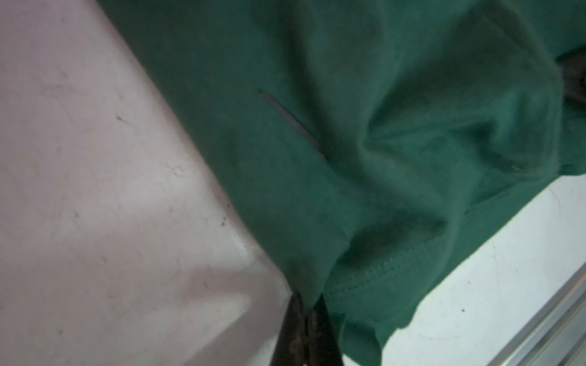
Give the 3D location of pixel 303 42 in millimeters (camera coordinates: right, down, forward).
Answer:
(3, -41, 78)

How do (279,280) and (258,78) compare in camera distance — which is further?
(279,280)

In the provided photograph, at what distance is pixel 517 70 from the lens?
104 millimetres

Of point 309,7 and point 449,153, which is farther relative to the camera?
point 449,153

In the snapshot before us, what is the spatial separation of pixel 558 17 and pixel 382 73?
0.12 m

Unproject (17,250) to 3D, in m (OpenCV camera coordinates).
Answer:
(-0.075, 0.017, 0.075)

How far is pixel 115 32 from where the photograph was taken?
0.07 m

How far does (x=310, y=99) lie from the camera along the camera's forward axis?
0.08 meters

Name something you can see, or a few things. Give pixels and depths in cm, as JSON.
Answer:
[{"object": "dark green t-shirt", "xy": [328, 75], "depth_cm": 8.1}]

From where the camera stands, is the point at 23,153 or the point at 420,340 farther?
the point at 420,340

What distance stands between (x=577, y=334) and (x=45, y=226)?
301mm

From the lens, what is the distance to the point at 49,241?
77mm

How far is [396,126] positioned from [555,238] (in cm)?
15.5

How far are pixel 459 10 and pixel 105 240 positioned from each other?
0.15 metres

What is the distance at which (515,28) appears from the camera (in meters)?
0.11

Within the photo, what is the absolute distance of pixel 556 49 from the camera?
0.12 meters

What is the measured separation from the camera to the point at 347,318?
0.367 ft

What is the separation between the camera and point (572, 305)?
0.583ft
